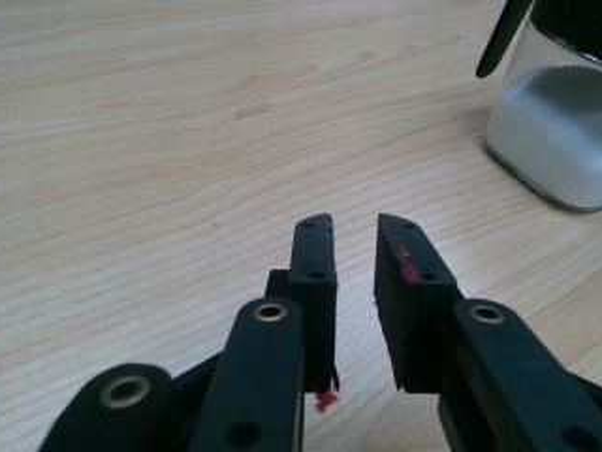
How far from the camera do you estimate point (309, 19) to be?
0.340 metres

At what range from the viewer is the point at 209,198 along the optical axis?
0.191 m

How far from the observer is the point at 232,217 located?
18.3 cm

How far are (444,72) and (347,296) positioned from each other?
0.666ft

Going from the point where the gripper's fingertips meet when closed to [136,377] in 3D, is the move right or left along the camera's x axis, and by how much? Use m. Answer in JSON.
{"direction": "left", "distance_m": 0.037}

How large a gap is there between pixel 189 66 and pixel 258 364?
26.3 centimetres

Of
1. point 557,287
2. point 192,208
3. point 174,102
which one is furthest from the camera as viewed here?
point 174,102

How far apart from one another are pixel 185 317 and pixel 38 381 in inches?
1.89

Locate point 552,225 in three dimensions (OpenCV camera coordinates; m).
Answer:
(0.115, 0.000, 0.182)

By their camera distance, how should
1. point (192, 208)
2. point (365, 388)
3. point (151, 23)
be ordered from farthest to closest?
point (151, 23) > point (192, 208) > point (365, 388)

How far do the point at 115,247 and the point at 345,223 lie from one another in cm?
9.7

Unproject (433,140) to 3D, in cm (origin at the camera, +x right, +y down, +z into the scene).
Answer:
(7.5, -4.8, 22.6)

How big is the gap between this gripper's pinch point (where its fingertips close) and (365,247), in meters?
0.060

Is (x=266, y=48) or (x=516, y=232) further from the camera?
(x=266, y=48)

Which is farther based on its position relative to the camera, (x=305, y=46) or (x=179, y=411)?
(x=305, y=46)

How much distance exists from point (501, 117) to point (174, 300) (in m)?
0.177

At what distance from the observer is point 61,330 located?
0.144 meters

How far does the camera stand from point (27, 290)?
15.5 cm

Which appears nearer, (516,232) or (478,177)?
(516,232)

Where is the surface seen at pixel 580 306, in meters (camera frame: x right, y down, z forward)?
(0.108, 0.031, 0.153)

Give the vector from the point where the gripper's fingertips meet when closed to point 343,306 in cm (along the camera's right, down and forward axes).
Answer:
(0.2, 2.2, 3.9)

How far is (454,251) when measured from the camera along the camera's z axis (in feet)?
0.561

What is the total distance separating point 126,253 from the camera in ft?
0.551

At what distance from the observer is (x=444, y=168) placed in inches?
8.24

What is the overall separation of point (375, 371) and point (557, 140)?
0.455 ft

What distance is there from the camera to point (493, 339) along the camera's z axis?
0.062 meters

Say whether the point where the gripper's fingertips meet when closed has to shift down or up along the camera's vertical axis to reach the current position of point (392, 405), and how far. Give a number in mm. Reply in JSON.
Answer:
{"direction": "down", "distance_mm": 49}
